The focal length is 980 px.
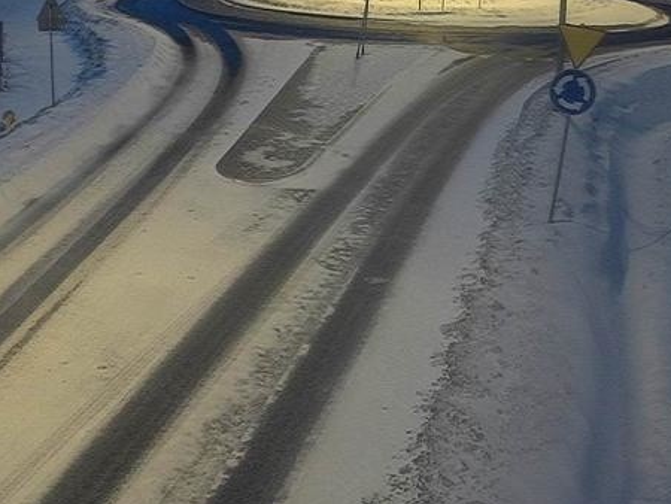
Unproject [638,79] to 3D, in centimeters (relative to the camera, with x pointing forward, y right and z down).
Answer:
(2049, 638, -362)

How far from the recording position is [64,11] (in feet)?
98.8

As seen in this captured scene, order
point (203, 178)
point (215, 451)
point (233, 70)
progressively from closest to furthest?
point (215, 451)
point (203, 178)
point (233, 70)

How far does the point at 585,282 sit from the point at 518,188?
9.33 ft

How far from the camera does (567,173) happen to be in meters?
13.6

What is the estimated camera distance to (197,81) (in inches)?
757

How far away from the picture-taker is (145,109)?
16.9 m

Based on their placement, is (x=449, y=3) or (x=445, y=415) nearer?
(x=445, y=415)

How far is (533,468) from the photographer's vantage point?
702cm

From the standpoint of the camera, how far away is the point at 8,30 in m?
26.9

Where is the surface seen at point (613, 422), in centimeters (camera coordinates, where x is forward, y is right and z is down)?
(777, 220, 135)

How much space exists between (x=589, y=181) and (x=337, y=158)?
358 cm

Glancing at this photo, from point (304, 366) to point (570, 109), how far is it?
5235 millimetres

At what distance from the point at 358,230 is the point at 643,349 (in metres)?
3.75

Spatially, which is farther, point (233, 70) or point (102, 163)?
point (233, 70)

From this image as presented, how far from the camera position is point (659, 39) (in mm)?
27229

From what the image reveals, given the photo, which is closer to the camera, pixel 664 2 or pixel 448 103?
pixel 448 103

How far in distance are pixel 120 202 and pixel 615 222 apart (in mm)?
6211

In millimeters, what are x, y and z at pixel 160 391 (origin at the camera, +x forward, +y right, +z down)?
(7934, -1421, 1130)

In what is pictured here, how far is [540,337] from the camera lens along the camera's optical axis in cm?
890

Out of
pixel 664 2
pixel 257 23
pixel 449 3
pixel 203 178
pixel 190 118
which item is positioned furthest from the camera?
pixel 664 2

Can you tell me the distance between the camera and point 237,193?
1267cm

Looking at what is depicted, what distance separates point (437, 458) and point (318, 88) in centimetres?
1244
